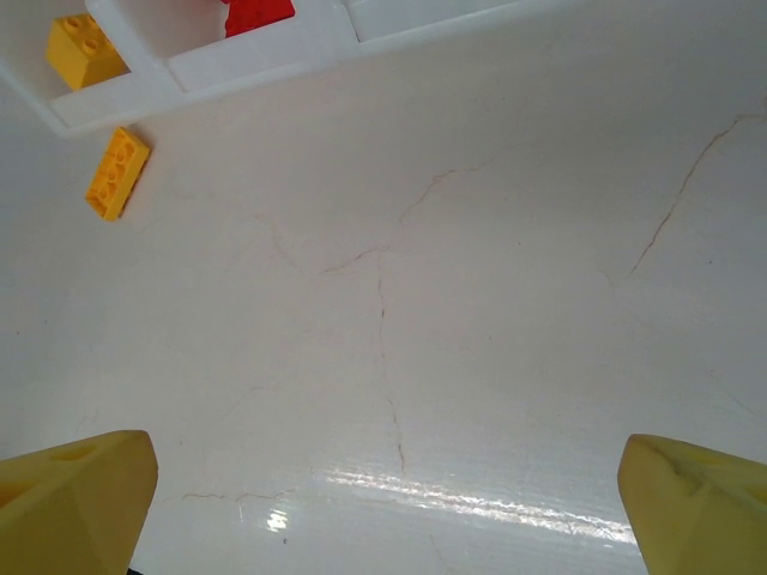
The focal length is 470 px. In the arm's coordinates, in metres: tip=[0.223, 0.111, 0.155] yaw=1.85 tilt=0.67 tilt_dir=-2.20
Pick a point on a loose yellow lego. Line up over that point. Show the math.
Loose yellow lego: pixel (116, 174)
Spot straight below the gripper: (519, 370)
Gap right in the image ~ -0.280 m
Gap up in the image ~ 0.125 m
Image right, in the arm's axes = (cos(yaw), sin(yaw)) = (cos(1.85), sin(1.85)) = (-0.276, 0.961)
Image up, in the arm's axes = (-sin(yaw), cos(yaw)) = (-0.961, -0.276)
Move = gap right * image right + gap up * image up = -0.280 * (-0.276, 0.961) + 0.125 * (-0.961, -0.276) = (-0.043, -0.304) m
Goal = tip + move = (0.223, 0.111) + (-0.043, -0.304) = (0.180, -0.193) m
Length of the move = sqrt((-0.043)**2 + (-0.304)**2) = 0.307 m
Already lined up (within 0.02 m)? 0.307 >= 0.02, so no
